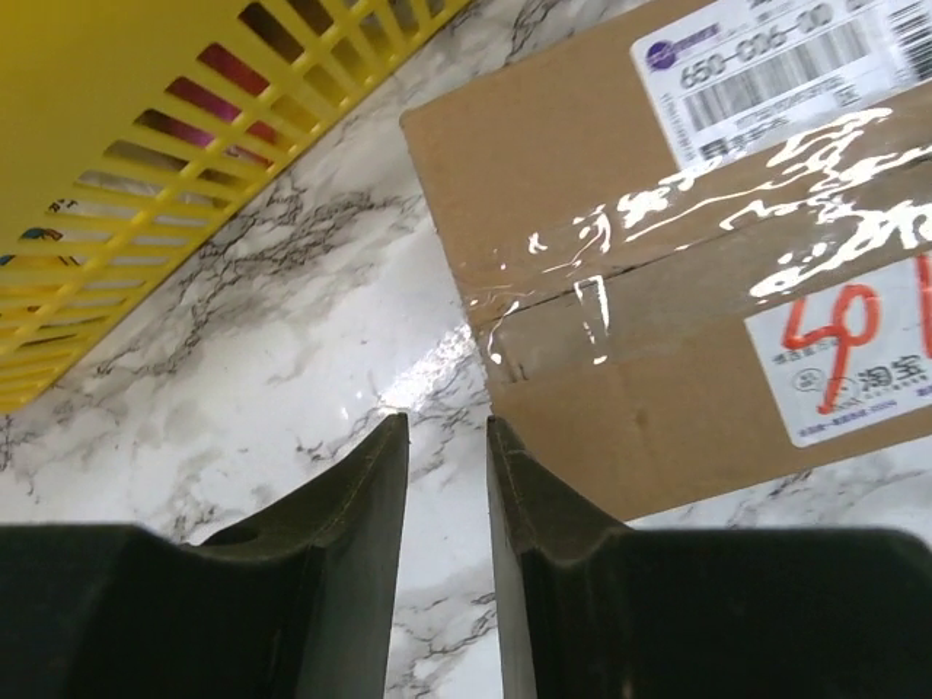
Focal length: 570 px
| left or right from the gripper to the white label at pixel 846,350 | Right |
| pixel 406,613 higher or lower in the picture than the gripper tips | Lower |
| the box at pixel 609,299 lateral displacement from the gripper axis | Right: 2in |
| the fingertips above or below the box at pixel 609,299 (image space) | Below |
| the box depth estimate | 7in |
